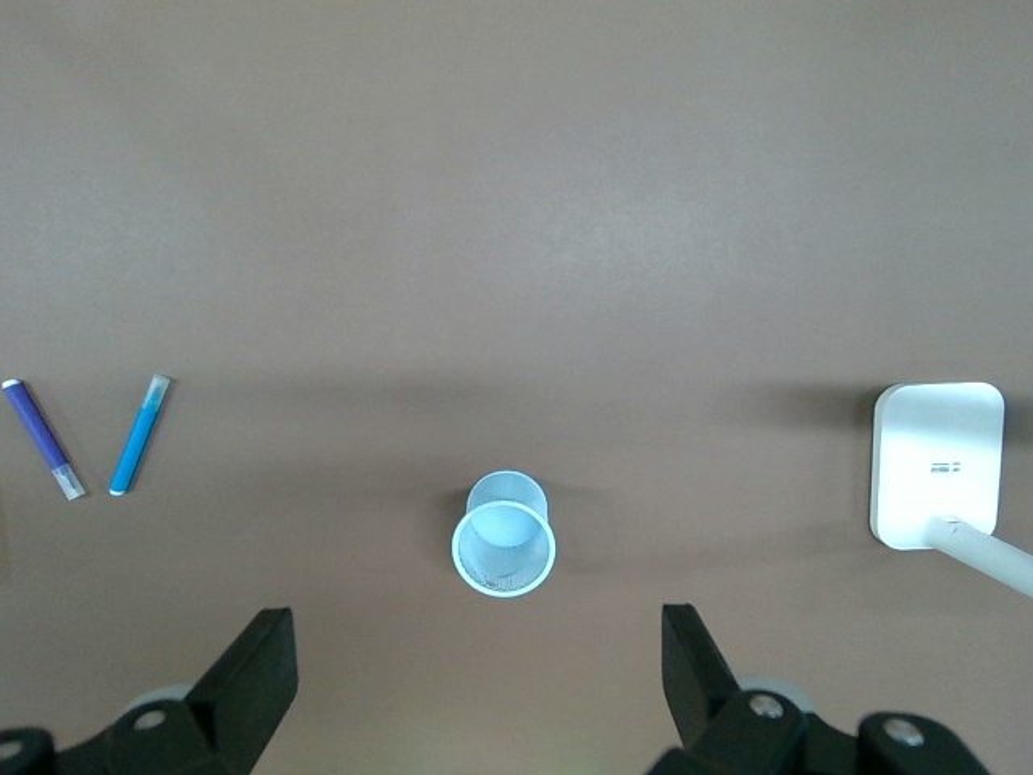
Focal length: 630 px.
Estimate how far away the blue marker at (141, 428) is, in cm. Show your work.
True size: about 13.2 cm
Endpoints: (115, 494), (163, 376)
Size in pixels = sqrt((163 - 115)^2 + (494 - 376)^2) = 127 px
Depth = focal length * true size / size in pixels = 630 * 13.2 / 127 = 65.5 cm
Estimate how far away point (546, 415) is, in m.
0.624
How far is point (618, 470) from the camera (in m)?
0.632
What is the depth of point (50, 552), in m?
0.654
